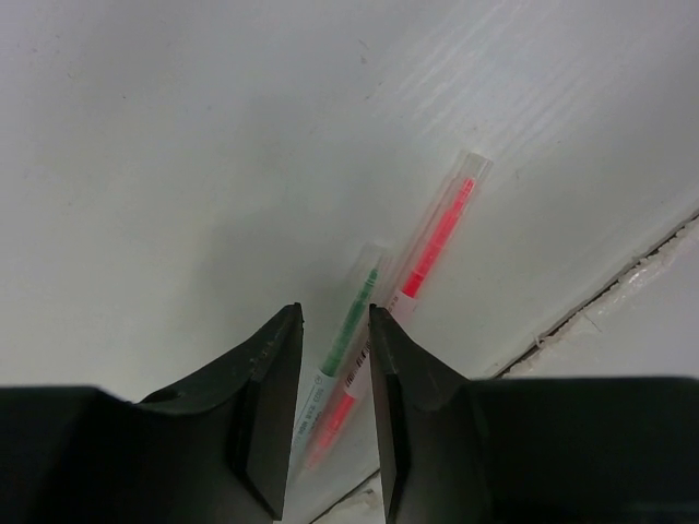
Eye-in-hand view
Operator: Checking: how far is the spot at (12, 399) from the spot at (61, 32), in centimeters?
Robot: About 13.3 centimeters
Operator: What's the camera depth reading for the spot at (599, 383), in centimeters?
Robot: About 3.5 centimeters
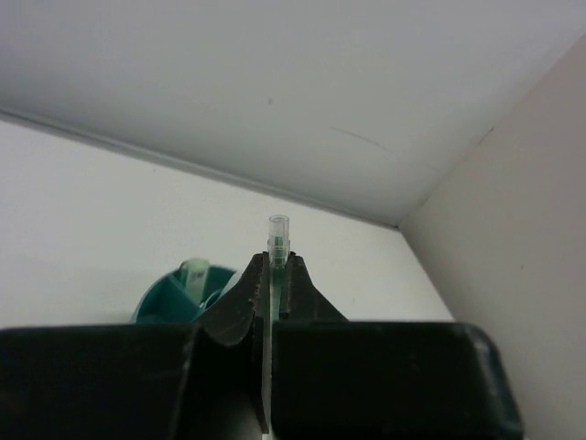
Operator: Checking: how far is the spot at (278, 59) from the spot at (421, 274), in centimeters?
Robot: About 52.9 centimeters
Operator: What's the camera depth reading for the spot at (419, 27), in centimeters?
Robot: About 59.3 centimeters
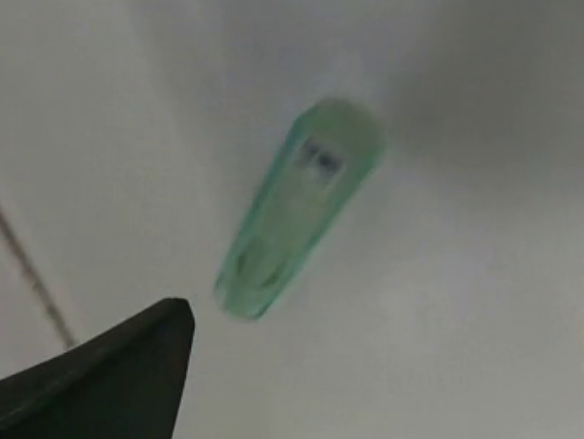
Operator: Checking: how far is the spot at (451, 402) from the spot at (178, 39), in centimeters?
Robot: About 15.4 centimeters
Operator: What's the camera depth reading for the spot at (144, 83), in centimeters?
Robot: About 22.9 centimeters
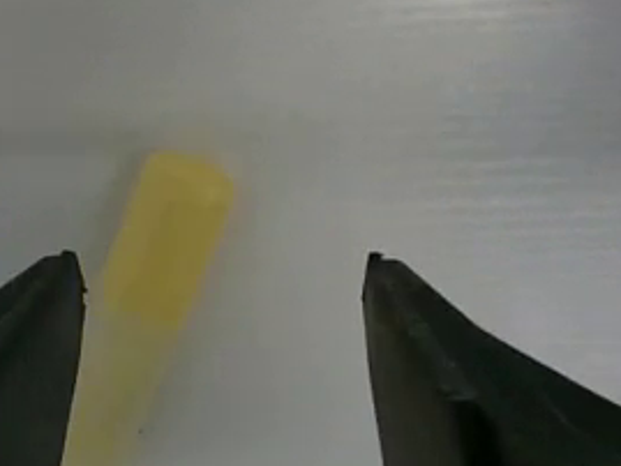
Operator: Checking: how far is the spot at (525, 111) from the spot at (250, 351), in centimeters?
Robot: About 9.5 centimeters
Operator: What's the camera depth reading for the spot at (31, 109), in centimeters?
Robot: About 22.8 centimeters
